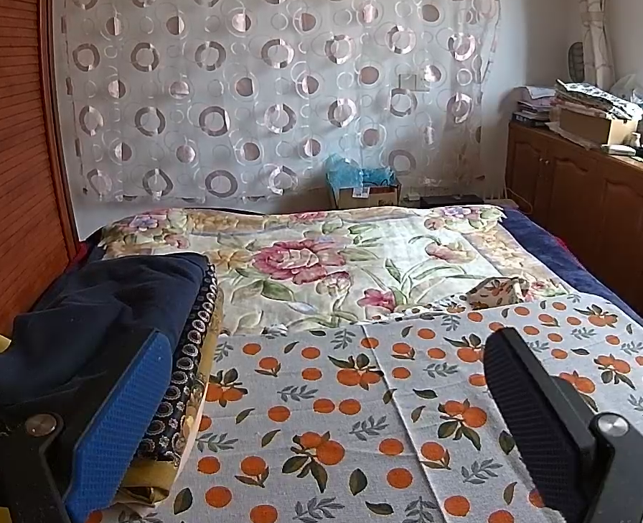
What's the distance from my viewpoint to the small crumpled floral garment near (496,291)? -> 1011 mm
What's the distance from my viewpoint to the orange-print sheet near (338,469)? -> 316 mm
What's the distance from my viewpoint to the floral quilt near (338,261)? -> 1210 mm
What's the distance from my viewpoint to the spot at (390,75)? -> 2011 mm
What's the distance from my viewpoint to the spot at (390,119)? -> 2105 mm
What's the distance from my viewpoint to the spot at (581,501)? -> 62 mm
